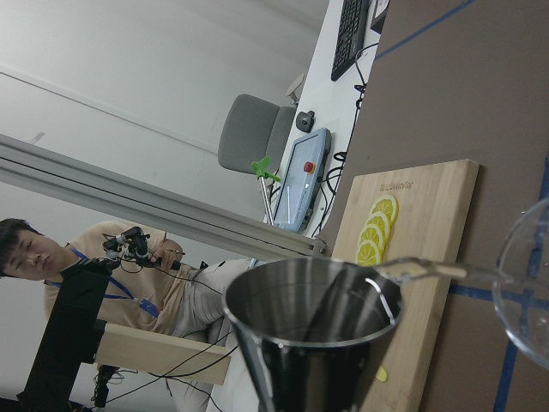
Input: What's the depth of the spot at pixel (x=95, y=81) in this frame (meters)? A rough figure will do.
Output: 2.40
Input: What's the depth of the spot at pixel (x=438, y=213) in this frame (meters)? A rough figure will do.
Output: 0.45
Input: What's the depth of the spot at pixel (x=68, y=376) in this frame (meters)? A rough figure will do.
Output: 1.12
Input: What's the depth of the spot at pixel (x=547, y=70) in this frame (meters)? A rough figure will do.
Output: 0.40
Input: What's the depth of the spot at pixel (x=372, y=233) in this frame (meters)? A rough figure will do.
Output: 0.54
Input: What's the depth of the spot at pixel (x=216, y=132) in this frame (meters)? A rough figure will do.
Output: 2.65
